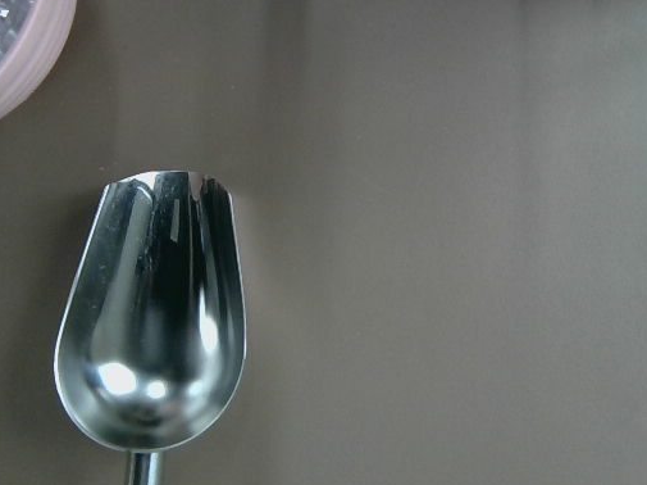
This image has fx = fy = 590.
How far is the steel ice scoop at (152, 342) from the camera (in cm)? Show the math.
Physical span ≈ 14.7 cm
Endpoints: (120, 449), (203, 177)
Span in pixels = √((203 − 120)² + (449 − 177)²) = 284 px
Depth = focal length × physical span ÷ span in pixels = 590 × 14.7 ÷ 284 = 30.5 cm
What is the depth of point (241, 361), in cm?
30.7
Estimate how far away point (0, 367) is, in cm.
34.1
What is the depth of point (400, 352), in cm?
34.5
